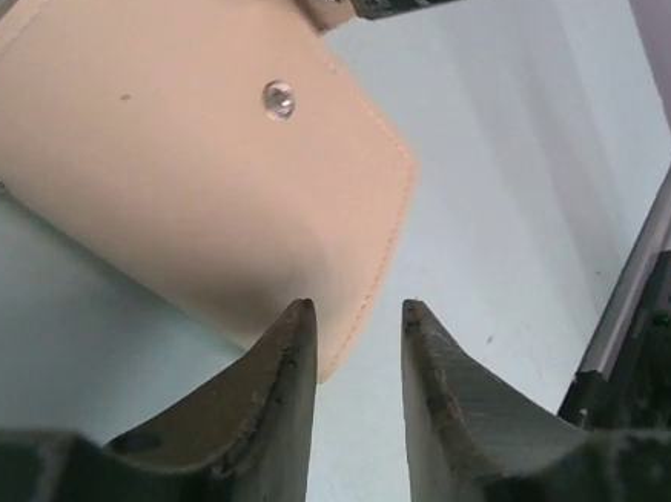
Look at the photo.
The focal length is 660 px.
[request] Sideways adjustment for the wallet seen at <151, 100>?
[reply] Left: 40 mm
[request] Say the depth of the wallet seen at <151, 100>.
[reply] 129 mm
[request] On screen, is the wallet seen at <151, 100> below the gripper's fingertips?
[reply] No
